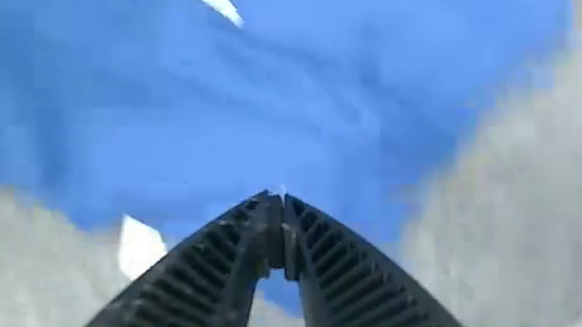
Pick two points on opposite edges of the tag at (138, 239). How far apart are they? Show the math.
Actual size: about 2.1 cm
Edges: (116, 259), (152, 228)
Apparent size = sqrt((152 - 116)^2 + (259 - 228)^2) = 48 px
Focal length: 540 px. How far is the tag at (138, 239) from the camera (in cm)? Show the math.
Depth = focal length * actual size / apparent size = 540 * 2.1 / 48 = 23.6 cm
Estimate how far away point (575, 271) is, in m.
0.24
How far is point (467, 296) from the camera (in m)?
0.24
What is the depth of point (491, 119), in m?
0.21
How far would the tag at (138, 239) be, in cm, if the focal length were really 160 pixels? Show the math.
Depth = focal length * actual size / apparent size = 160 * 2.1 / 48 = 7.0 cm
